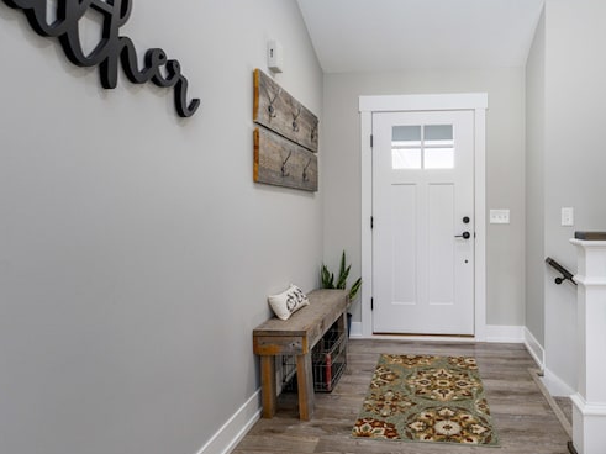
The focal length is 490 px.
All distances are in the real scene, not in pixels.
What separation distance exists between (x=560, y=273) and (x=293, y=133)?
6.37ft

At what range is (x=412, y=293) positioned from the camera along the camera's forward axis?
4.18 m

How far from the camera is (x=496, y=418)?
249 cm

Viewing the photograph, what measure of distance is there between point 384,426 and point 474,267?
6.60 feet

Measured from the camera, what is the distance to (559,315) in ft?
10.3

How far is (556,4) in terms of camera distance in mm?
3119

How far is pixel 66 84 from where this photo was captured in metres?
1.27

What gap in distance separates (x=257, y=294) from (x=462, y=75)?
2.67 m

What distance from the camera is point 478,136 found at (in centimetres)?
401

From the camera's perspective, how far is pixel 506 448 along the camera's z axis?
7.16 feet

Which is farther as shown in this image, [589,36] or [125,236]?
[589,36]

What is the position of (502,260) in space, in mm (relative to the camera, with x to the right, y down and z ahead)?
(1661, 282, 3983)

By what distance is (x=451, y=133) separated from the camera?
4.08 meters

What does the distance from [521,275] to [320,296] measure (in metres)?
1.75

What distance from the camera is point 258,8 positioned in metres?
2.71

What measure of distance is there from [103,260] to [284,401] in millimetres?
1756

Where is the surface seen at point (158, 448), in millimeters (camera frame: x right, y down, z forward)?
(-487, 750, 1686)

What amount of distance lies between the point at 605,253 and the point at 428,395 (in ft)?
4.39

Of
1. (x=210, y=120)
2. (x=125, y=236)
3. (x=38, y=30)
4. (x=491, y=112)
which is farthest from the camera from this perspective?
(x=491, y=112)

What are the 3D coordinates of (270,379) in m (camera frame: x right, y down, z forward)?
(-0.17, 0.80, 2.59)

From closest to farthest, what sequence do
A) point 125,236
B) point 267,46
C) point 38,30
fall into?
point 38,30
point 125,236
point 267,46

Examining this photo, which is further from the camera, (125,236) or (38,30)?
(125,236)
